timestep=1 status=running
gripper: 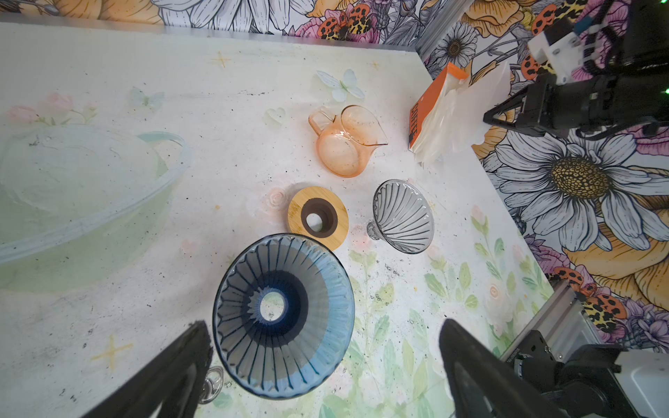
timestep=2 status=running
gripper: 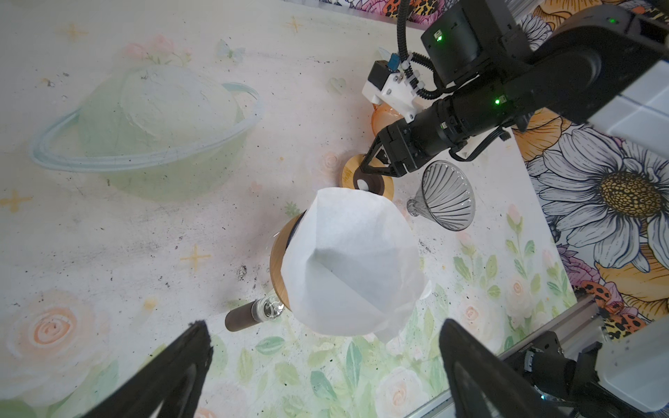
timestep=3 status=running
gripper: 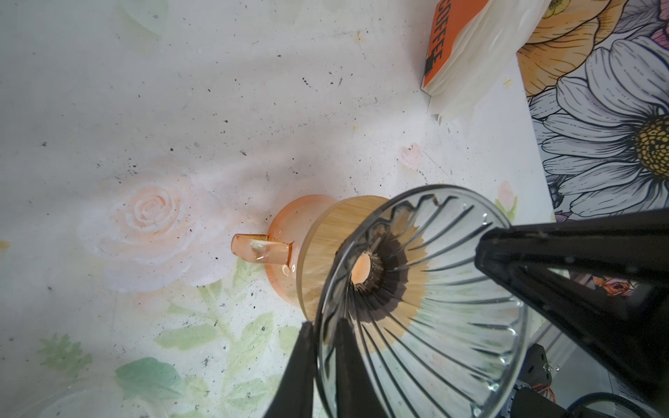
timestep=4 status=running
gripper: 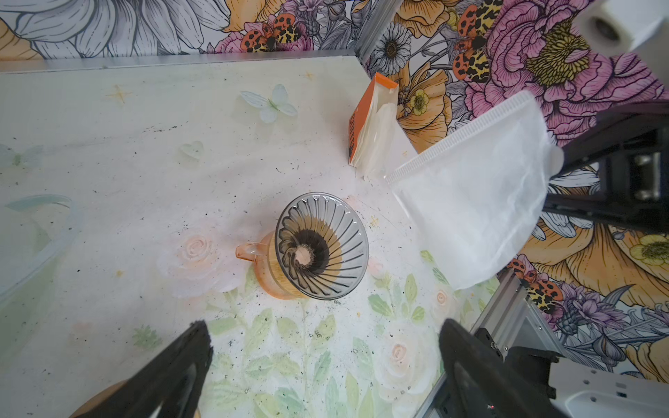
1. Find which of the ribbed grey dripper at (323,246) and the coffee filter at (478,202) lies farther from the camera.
The ribbed grey dripper
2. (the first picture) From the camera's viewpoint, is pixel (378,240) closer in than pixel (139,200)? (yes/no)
No
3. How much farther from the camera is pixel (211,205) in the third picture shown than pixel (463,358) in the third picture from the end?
13.2 cm
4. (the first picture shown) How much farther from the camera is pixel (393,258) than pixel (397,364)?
6.5 cm
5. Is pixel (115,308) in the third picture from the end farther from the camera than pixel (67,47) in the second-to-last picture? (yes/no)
Yes
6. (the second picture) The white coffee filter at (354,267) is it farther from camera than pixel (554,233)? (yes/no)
No
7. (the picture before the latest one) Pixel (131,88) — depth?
19.4 cm
